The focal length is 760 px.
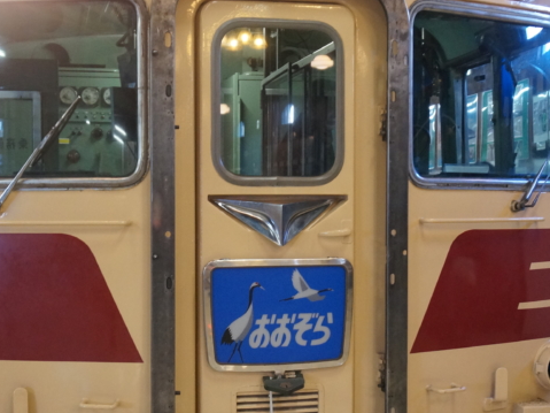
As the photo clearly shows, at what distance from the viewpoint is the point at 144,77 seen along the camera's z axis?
2849mm

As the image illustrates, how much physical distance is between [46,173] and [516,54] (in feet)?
6.67

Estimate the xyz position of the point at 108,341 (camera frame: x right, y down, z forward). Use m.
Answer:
(-0.63, 0.51, 2.84)

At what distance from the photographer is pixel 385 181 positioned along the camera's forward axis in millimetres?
3043

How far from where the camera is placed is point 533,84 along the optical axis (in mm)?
3388

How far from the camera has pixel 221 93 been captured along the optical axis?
9.65ft

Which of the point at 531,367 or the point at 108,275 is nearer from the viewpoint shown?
the point at 108,275

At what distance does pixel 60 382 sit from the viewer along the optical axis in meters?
2.83

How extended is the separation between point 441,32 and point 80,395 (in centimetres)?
204

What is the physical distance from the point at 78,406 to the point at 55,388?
0.37 ft

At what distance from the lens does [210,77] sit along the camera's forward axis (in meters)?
2.93

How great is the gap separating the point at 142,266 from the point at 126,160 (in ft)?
1.33

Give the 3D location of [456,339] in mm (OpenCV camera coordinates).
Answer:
(749, 554, 3187)

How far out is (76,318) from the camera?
2.84 m

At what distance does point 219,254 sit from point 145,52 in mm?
815

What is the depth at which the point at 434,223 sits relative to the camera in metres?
3.13

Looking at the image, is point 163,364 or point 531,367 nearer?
point 163,364

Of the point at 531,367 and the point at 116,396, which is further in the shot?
the point at 531,367

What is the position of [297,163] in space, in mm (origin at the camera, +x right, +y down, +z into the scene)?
(87, -166, 3001)

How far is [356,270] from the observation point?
305 centimetres

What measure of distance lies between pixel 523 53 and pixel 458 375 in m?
1.40
